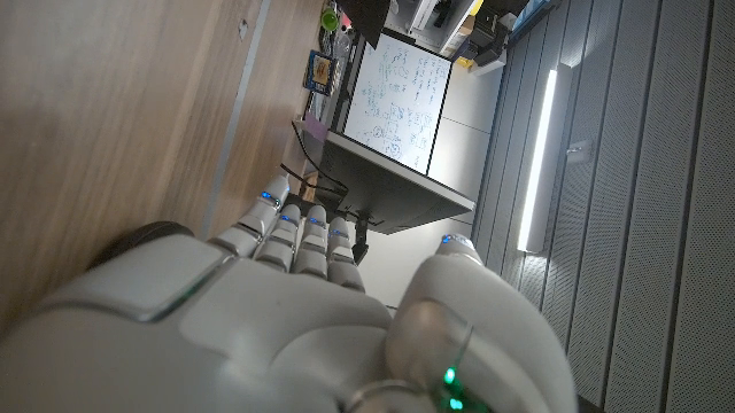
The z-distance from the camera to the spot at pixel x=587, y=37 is 1.67m.
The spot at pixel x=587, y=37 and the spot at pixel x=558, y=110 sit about 0.45m from each other.
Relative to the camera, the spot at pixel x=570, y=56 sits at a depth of 1.78m.
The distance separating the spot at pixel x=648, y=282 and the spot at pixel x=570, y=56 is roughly 1.47m.
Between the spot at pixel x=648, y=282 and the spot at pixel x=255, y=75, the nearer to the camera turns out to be the spot at pixel x=255, y=75.
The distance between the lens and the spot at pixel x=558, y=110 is 1.73m.
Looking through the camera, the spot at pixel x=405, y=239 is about 2.33m away.
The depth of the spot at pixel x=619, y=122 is 1.36m.
